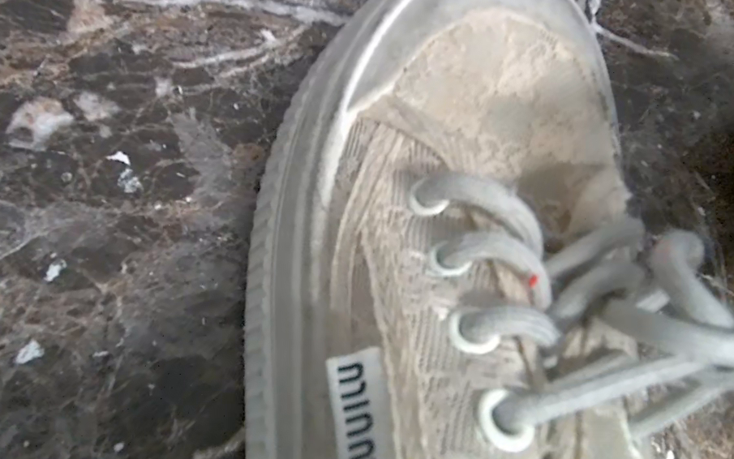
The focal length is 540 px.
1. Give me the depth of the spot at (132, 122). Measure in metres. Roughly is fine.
Approximately 0.16 m
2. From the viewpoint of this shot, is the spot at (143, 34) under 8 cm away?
No
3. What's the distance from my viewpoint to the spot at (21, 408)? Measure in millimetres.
Approximately 123 mm
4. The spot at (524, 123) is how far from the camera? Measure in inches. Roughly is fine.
Approximately 6 in
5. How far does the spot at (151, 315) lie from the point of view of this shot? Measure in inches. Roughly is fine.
Approximately 6 in
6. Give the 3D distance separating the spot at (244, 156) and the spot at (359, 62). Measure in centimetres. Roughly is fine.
Approximately 5 cm
